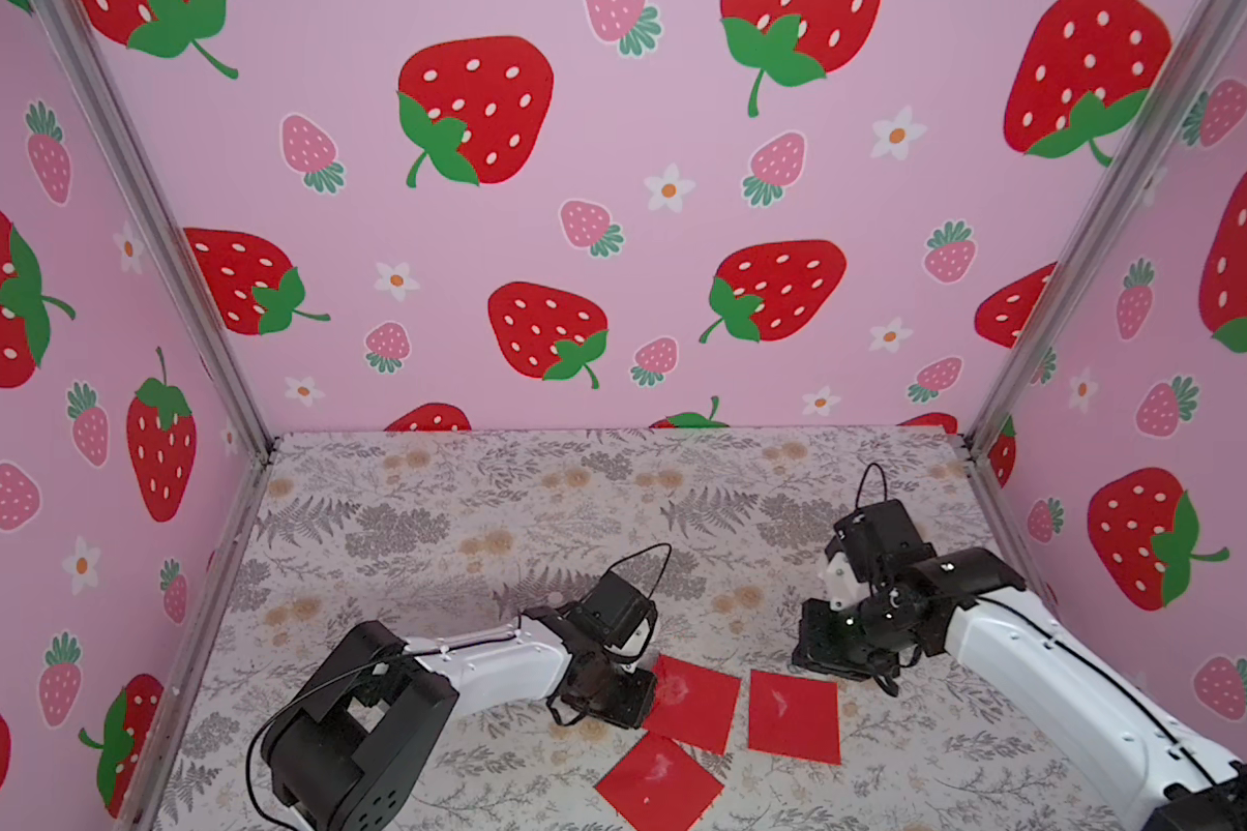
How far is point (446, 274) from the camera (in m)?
1.06
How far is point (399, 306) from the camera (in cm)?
108.3
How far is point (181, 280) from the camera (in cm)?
100.0
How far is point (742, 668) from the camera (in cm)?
98.1
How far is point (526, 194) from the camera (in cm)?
95.8
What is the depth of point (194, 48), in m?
0.83
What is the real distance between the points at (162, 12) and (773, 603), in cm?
99.7
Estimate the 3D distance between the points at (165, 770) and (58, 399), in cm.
44.6
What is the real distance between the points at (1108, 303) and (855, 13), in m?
0.50
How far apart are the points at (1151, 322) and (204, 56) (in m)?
1.14
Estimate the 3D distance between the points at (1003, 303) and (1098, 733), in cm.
81.3
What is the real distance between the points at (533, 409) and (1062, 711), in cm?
88.5
